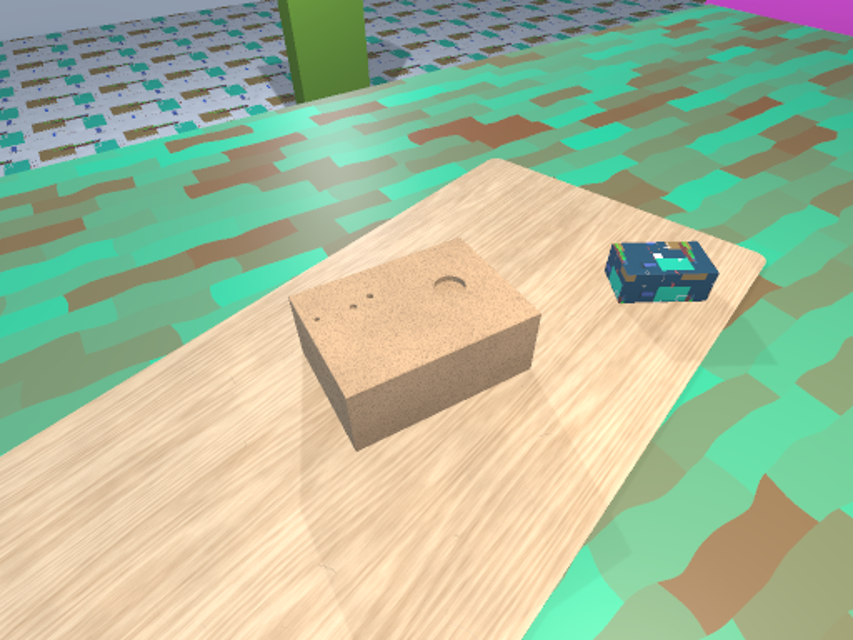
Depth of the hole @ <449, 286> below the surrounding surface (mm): 5
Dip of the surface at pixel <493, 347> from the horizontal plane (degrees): 90
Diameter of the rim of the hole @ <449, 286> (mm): 25
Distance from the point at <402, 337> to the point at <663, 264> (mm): 256
